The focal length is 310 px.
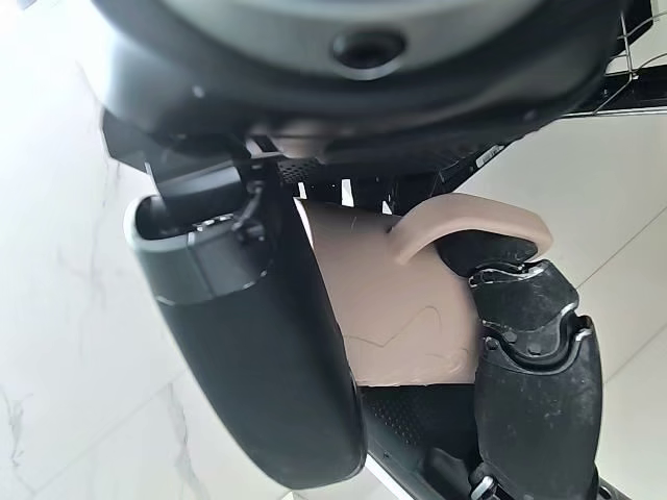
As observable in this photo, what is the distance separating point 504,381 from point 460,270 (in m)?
0.037

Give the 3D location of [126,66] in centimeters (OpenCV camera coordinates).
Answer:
(-2.9, -2.8, 4.4)

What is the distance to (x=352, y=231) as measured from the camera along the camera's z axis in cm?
8.9

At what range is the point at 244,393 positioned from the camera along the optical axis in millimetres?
70

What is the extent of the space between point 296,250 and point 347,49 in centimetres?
3.6

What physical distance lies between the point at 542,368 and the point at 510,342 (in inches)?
0.43

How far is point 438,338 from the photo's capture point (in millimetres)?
96

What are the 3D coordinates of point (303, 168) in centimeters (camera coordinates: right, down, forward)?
(-0.7, -2.3, 7.7)

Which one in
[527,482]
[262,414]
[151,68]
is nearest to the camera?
[151,68]

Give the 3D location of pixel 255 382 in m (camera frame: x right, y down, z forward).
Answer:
(-0.017, 0.027, 0.069)

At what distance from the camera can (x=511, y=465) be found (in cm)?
10.5

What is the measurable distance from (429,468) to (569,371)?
2.66 inches

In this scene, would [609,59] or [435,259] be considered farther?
[435,259]

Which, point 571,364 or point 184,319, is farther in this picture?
point 571,364

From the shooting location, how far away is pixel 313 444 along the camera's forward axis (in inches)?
3.14

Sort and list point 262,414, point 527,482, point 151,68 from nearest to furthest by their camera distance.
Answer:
1. point 151,68
2. point 262,414
3. point 527,482

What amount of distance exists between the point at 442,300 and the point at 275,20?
3.18 inches

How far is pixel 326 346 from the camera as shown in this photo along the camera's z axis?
7.3cm

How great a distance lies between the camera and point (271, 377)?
0.070 m

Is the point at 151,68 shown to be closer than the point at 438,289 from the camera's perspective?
Yes

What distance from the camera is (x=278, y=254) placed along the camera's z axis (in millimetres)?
62

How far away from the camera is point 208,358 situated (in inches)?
2.57

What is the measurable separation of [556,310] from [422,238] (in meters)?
0.043
